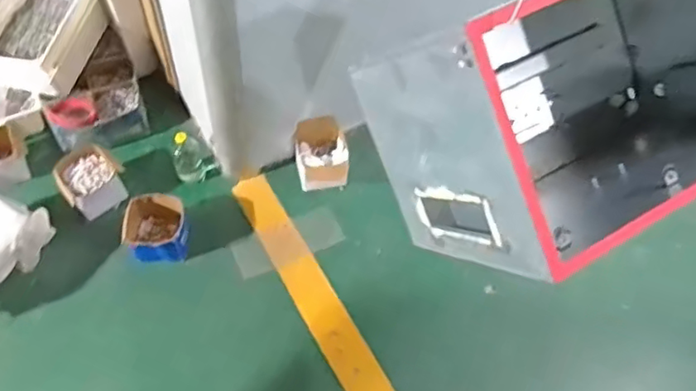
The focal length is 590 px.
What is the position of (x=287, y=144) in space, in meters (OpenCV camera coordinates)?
(-0.171, -0.144, 1.656)

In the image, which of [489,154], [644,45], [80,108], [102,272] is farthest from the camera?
[80,108]

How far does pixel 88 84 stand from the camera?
1.722 meters

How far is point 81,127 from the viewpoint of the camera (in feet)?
5.283

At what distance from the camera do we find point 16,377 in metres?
1.356

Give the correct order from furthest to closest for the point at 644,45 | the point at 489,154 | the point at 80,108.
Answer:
the point at 80,108 → the point at 644,45 → the point at 489,154

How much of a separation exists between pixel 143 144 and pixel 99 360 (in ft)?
2.126

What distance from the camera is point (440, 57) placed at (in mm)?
681

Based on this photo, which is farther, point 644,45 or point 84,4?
point 84,4

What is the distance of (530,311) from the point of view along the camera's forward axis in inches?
61.69

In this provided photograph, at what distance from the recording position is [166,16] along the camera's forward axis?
5.120 feet

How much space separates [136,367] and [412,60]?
1.104 metres

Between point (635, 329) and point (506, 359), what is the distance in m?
0.348

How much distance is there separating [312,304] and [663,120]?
2.859 feet

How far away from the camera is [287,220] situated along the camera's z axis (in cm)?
159.8

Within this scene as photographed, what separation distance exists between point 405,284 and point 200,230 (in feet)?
1.899

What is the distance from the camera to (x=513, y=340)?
158.1 centimetres

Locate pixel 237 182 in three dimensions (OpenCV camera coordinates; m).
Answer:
(-0.317, -0.037, 1.662)

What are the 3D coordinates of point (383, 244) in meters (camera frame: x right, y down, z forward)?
(0.094, 0.132, 1.597)

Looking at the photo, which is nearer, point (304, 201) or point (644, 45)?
point (644, 45)

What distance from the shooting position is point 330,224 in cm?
165.2

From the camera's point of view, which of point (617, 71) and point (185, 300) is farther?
point (185, 300)

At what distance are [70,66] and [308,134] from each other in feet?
2.346
